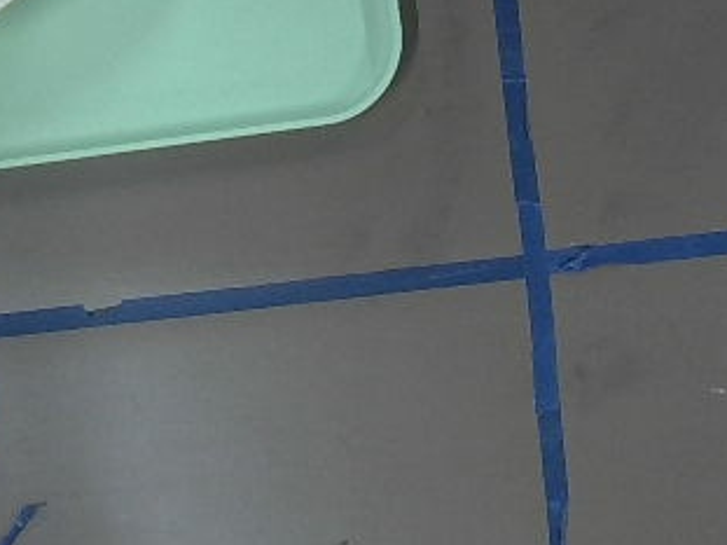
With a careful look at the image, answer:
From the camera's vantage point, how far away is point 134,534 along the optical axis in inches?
18.23

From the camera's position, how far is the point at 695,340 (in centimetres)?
44.7

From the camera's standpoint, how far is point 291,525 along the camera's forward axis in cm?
46.0

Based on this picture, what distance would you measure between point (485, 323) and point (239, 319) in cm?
10.2

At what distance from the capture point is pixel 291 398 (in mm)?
456

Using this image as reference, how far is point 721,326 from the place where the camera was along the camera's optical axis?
0.446m

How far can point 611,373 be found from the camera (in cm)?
45.0

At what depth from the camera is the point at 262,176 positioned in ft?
1.478

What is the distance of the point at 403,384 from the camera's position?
454 mm

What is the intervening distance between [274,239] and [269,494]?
0.108 meters

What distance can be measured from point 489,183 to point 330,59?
0.268ft

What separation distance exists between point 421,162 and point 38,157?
15.2 centimetres

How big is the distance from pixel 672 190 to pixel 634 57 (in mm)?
57

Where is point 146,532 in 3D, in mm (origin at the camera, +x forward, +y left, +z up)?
(463, 92, -110)

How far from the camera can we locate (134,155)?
45.2 cm

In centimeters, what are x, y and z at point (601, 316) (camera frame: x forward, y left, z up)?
(44.8, -10.0, -1.9)

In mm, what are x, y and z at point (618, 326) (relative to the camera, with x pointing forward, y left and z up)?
(448, -107, -22)

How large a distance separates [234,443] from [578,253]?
0.164m
